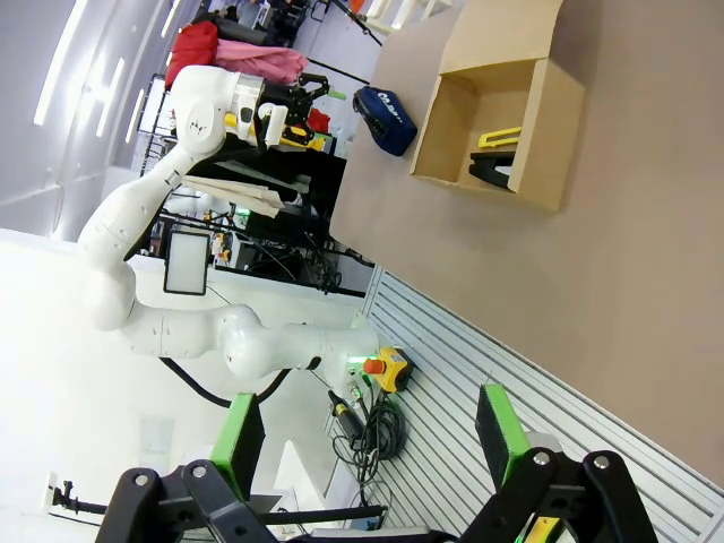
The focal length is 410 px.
[request] Which is nearest the camera out of the stapler at <492, 171> and the spot at pixel <93, 492>?
[reply] stapler at <492, 171>
[request] Give the depth of the spot at pixel <283, 19> relative to the camera. I need it in m. No need to be exact.
[reply] 6.1
[request] how far is the spot at pixel <283, 19> from the stapler at <492, 171> in real life
I need it in m. No need to be exact.
[reply] 7.3
[request] Which is closer to where the photo was taken from, the spot at pixel <102, 402> or the spot at pixel <625, 67>?
[reply] spot at pixel <625, 67>
[request] Next, the distance between the spot at pixel <102, 402> and the spot at pixel <276, 466>. I need it in m. No need to be exact.
[reply] 0.8
[request] Estimate the true distance between the spot at pixel <65, 101> and the spot at pixel <549, 336>. I need it in m. No need to be exact.
[reply] 4.0
[request] Figure out whether the spot at pixel <65, 101> or the spot at pixel <276, 466> is nearer the camera.
[reply] spot at pixel <276, 466>
[request] what is distance of the spot at pixel <549, 336> to the camera
I need it in m. No need to be exact.
[reply] 0.5
